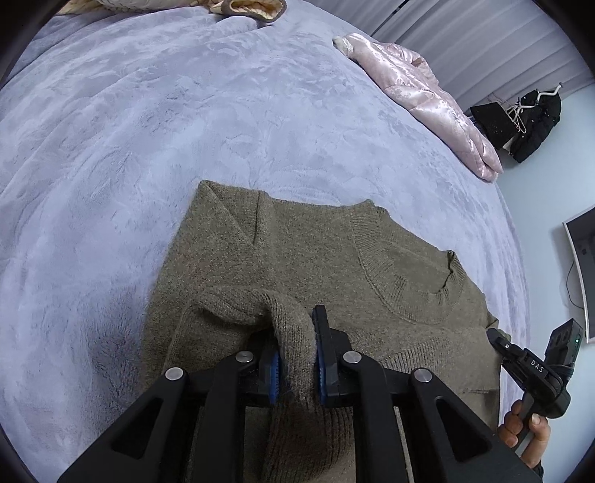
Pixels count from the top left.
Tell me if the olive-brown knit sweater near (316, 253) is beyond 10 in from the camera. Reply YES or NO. NO.
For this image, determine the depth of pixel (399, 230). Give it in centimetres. 20.0 cm.
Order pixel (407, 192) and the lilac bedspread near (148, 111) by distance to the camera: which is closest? The lilac bedspread near (148, 111).
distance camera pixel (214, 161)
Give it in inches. 5.4 in.
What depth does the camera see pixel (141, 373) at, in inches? 3.2 in.
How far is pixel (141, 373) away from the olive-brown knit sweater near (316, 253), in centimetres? 12.4 cm.
